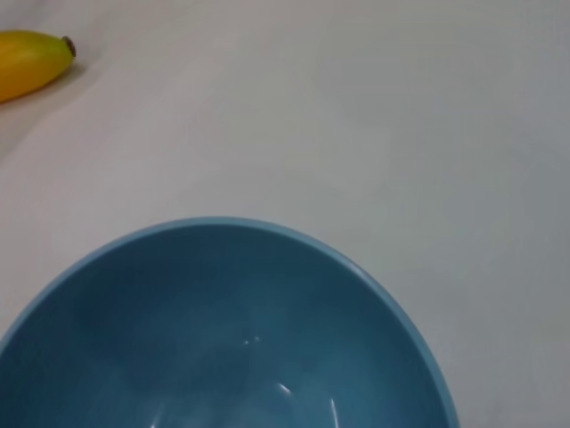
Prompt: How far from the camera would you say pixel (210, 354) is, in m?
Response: Roughly 0.226 m from the viewpoint.

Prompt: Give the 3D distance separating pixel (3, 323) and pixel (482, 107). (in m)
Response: Somewhere around 0.267 m.

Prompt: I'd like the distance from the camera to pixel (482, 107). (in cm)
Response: Maybe 28.5 cm.

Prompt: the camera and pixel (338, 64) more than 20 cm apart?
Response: yes

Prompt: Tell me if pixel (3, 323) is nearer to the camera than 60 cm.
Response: yes

